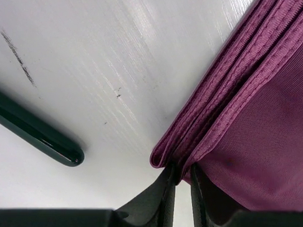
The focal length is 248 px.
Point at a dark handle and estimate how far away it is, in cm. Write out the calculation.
Location: (34, 131)
Opposite edges: (24, 139), (38, 118)
Apparent size = √((38 - 24)² + (139 - 118)²) = 25 px
Real size ≈ 1.4 cm
Depth = focal length × real size / apparent size = 248 × 1.4 / 25 = 13.9 cm
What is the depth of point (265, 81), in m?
0.11
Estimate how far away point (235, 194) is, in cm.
16.3
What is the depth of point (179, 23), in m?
0.10
